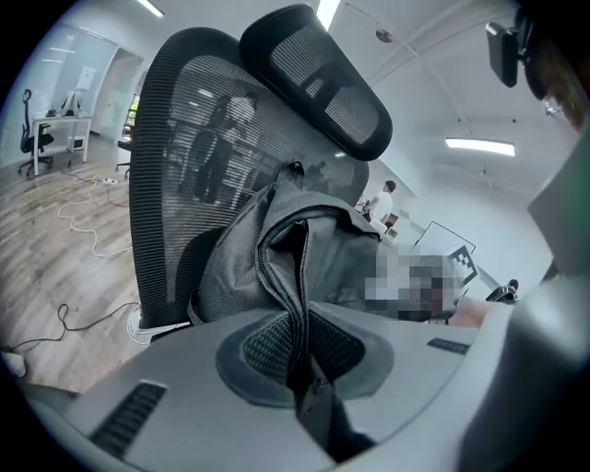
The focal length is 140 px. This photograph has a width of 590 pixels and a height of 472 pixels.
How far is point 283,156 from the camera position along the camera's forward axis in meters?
0.227

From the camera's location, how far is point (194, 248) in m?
0.187

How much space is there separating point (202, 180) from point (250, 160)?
0.254 feet

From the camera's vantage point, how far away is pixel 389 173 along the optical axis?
2.905m

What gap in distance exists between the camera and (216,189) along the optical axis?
17.9 cm

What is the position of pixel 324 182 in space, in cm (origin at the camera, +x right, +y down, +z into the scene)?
(6.7, -12.4, 30.8)

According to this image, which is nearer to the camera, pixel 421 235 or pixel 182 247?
pixel 182 247

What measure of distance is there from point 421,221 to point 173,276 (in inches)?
168.07

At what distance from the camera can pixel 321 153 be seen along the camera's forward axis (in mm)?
272

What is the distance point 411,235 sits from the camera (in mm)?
2950

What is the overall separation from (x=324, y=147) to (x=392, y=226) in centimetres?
428.5

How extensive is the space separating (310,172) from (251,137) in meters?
0.138

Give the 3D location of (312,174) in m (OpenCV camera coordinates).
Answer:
(0.033, -0.129, 0.281)

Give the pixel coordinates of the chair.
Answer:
(170, 138)

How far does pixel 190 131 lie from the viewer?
0.421 ft

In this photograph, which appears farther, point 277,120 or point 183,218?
point 277,120

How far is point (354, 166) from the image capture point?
340 mm

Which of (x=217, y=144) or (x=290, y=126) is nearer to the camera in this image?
(x=217, y=144)
